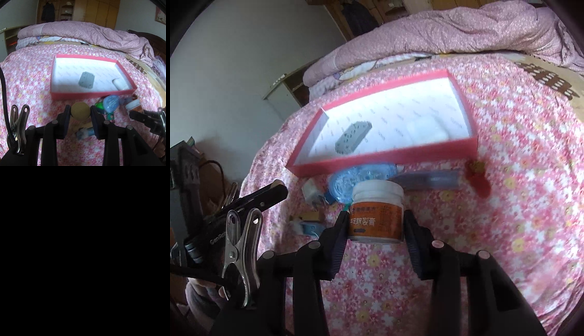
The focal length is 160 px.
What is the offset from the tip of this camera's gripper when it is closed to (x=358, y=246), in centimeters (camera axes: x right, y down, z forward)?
(-2.1, 3.8, 2.3)

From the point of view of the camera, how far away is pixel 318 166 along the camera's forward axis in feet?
0.696

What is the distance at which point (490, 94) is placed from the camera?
0.169 metres

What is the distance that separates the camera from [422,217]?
14.2cm

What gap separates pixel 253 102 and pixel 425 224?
1.774 m

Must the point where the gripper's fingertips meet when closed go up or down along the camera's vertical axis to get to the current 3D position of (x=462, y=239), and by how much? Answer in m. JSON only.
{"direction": "down", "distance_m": 0.019}

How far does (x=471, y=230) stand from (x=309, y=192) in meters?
0.190

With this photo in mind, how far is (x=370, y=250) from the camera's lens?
0.475ft

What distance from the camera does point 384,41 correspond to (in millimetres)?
530

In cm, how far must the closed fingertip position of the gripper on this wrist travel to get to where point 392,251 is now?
3.9

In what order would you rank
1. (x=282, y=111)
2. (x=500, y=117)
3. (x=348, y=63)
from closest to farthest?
(x=500, y=117) → (x=348, y=63) → (x=282, y=111)

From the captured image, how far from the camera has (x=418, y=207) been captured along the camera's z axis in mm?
148

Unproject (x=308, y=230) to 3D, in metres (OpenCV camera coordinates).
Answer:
(-0.088, 0.072, 0.179)

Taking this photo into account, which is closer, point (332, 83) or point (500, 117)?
point (500, 117)

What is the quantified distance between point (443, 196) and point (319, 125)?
289 millimetres

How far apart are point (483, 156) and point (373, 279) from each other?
0.544 feet

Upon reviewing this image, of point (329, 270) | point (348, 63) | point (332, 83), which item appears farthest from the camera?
point (332, 83)

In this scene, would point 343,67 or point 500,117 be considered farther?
point 343,67

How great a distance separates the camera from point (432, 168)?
0.165 m

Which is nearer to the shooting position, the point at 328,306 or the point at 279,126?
the point at 328,306

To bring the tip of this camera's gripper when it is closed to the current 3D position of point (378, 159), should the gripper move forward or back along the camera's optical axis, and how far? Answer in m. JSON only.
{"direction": "forward", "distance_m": 0.045}

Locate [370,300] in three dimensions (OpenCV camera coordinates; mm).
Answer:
(-7, 117, 113)

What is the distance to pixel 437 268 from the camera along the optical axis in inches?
2.42

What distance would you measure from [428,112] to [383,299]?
236mm

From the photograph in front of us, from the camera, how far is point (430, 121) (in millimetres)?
174

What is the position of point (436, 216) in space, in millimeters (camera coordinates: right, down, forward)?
(54, 39, 136)

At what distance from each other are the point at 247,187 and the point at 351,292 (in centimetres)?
43.1
